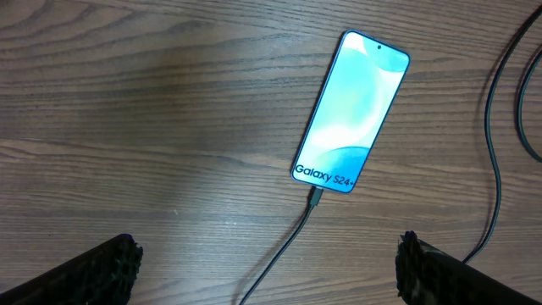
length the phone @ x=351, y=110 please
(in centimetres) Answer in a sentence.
Tip to tip, the phone @ x=351, y=110 measures about 16.1 cm.
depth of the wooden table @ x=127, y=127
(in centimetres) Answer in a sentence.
The photo places the wooden table @ x=127, y=127 at a depth of 26.6 cm.
